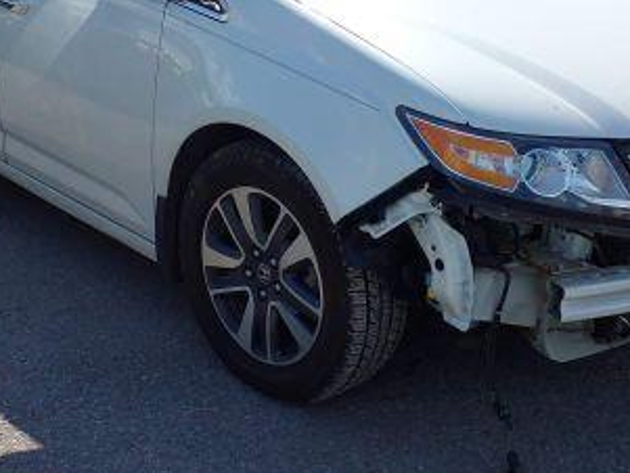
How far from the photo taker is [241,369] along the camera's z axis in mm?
3608

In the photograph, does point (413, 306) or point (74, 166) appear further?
point (74, 166)

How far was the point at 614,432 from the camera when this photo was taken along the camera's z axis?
348cm

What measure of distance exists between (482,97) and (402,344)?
1256 millimetres

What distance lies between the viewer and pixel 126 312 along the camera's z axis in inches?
162

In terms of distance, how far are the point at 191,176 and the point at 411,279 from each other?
0.83m

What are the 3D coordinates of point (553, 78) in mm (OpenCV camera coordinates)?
(652, -432, 3053)

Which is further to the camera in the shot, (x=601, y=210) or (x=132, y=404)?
(x=132, y=404)

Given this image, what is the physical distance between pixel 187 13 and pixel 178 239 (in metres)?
0.75

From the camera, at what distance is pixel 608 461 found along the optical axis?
333 centimetres

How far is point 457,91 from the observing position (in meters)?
2.95

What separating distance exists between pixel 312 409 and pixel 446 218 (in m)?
0.87

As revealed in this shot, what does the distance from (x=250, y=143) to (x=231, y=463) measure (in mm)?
928

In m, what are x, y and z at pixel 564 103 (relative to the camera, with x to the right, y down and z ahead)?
(0.66, -0.35, 2.97)

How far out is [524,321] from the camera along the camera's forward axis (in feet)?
10.2

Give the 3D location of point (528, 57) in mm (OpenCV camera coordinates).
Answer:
(598, -502, 3123)

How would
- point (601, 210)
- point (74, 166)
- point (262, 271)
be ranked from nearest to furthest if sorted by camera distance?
point (601, 210) → point (262, 271) → point (74, 166)

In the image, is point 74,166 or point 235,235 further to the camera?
point 74,166

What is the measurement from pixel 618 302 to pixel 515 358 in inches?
35.4

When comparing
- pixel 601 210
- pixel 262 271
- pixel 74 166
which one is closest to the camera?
pixel 601 210

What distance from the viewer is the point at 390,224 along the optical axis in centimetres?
299

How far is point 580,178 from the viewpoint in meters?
2.93

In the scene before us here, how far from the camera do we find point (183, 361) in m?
3.80
